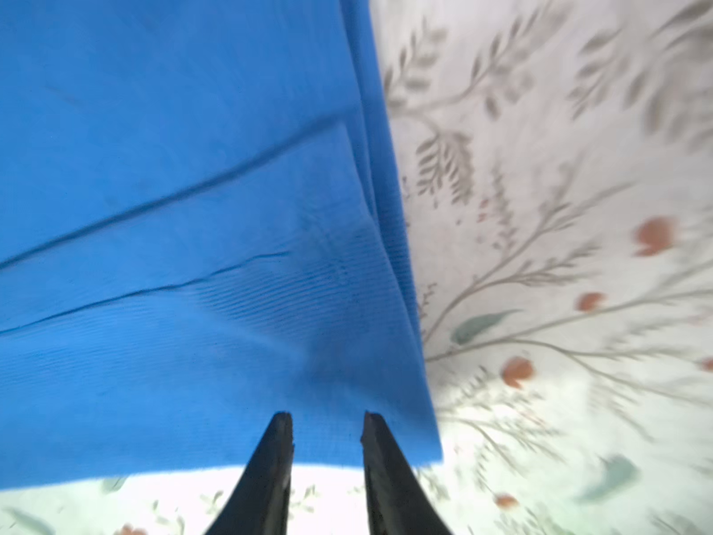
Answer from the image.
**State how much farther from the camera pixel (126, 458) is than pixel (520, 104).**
1.4 inches

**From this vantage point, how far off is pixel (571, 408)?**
4.7 inches

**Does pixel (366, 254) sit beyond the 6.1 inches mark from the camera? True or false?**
false

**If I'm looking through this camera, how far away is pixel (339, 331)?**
4.3 inches

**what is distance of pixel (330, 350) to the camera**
4.4 inches

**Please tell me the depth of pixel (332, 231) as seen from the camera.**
3.8 inches

